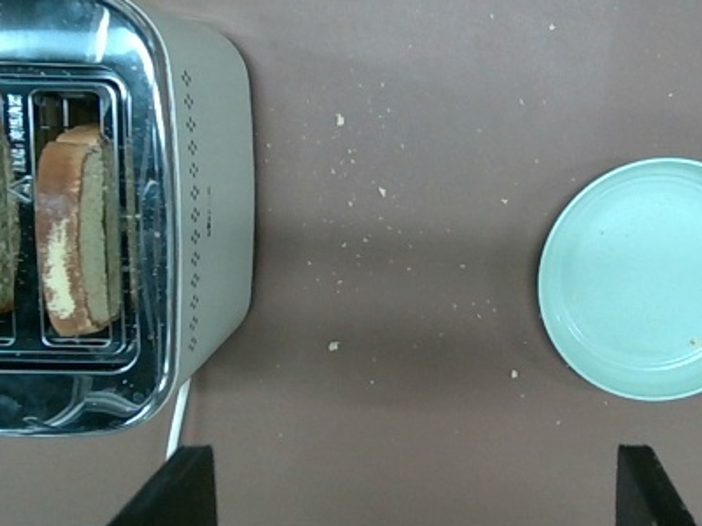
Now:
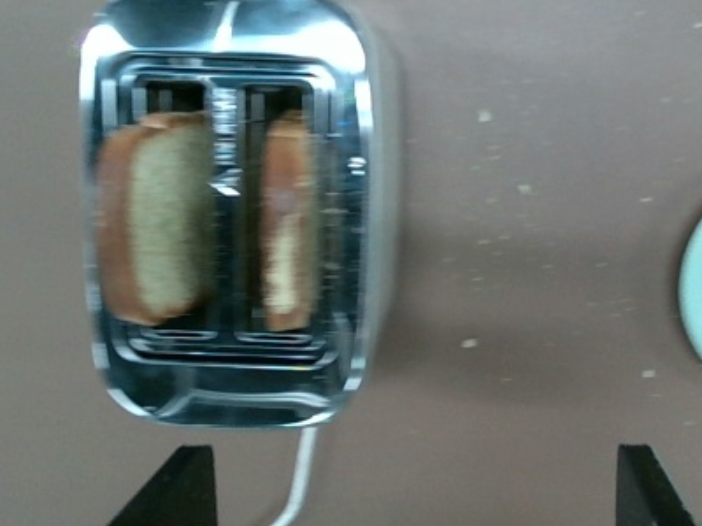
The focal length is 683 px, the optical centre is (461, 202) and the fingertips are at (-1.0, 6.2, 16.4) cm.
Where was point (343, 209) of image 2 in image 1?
[139, 214]
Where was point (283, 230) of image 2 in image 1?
[57, 235]
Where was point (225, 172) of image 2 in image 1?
[21, 179]
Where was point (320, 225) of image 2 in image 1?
[119, 229]
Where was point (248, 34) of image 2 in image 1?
[36, 41]
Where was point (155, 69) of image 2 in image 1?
out of view
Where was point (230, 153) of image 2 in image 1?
[22, 159]
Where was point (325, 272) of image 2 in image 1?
[126, 276]
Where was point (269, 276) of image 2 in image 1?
[48, 281]
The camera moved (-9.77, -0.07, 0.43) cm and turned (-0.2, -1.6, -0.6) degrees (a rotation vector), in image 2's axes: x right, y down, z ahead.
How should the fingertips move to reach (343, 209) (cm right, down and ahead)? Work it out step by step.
Match in image 1: (139, 214)
Lens distortion: small
Without the rotation = (139, 214) rotated by (0.2, 1.6, 0.6) degrees = (162, 208)
Parallax in x = 162 - 343 = -181 px
Pixels from centre = 162 - 461 = -299 px
Depth = (focal length * move right - pixels from centre * move ahead) / parallax = (683 * (-9.77) - (-299) * 0.43) / (-181) = (-6672.91 - (-128.57)) / (-181) = -6544.34 / (-181) = 36.2 cm
Right of the camera = (x - centre x) * depth / focal length = (343 - 461) * 36.2 / 683 = -6.3 cm
Down from the camera = (y - centre y) * depth / focal length = (209 - 202) * 36.2 / 683 = 0.4 cm
Offset = (right, down, depth) - fingertips = (-6.3, 0.4, 36.2) - (-1.0, 6.2, 16.4) = (-5.3, -5.8, 19.8) cm
Would the fingertips close on that exact spot? no
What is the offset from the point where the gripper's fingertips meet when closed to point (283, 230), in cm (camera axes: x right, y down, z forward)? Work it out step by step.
Match in image 1: (57, 235)
Lens distortion: small
Without the rotation = (57, 235) rotated by (0.2, 1.6, 0.6) degrees = (82, 228)
Parallax in x = 82 - 283 = -201 px
Pixels from centre = 82 - 461 = -379 px
Depth = (focal length * move right - pixels from centre * move ahead) / parallax = (683 * (-9.77) - (-379) * 0.43) / (-201) = (-6672.91 - (-162.97)) / (-201) = -6509.94 / (-201) = 32.4 cm
Right of the camera = (x - centre x) * depth / focal length = (283 - 461) * 32.4 / 683 = -8.4 cm
Down from the camera = (y - centre y) * depth / focal length = (230 - 202) * 32.4 / 683 = 1.3 cm
Offset = (right, down, depth) - fingertips = (-8.4, 1.3, 32.4) - (-1.0, 6.2, 16.4) = (-7.4, -4.9, 16.0) cm
Would the fingertips close on that exact spot? no
